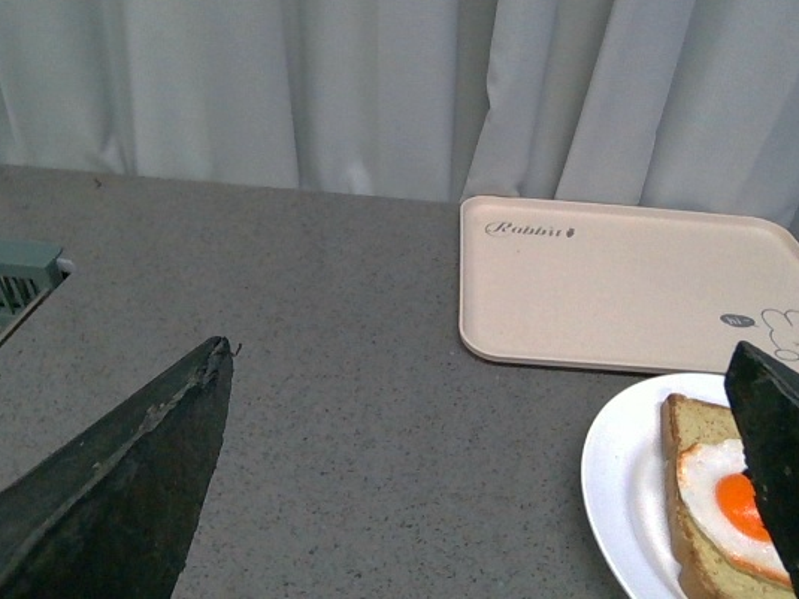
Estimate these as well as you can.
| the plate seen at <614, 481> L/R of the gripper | Right |
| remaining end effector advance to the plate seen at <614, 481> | 17.3 cm |
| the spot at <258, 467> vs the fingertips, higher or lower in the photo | Lower |
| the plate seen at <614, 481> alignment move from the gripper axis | Right by 11.5 cm / down by 24.4 cm |
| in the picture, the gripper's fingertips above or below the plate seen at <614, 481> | Above |
